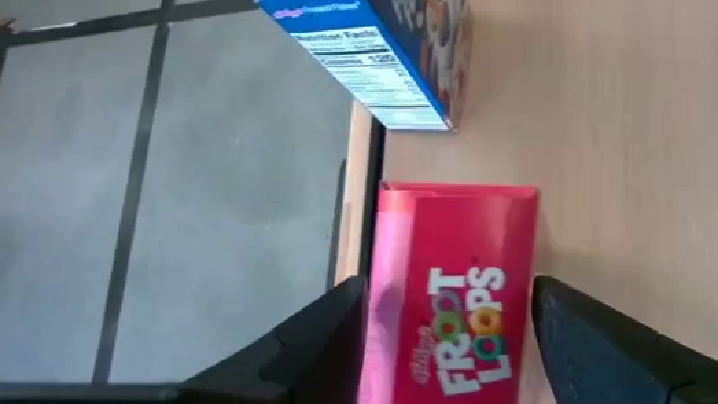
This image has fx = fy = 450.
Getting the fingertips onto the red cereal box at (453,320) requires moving 0.1 inches to the left, 0.0 inches down and 0.3 inches back.
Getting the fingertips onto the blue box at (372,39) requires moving 1.0 inches to the left, 2.4 inches up and 2.7 inches forward.
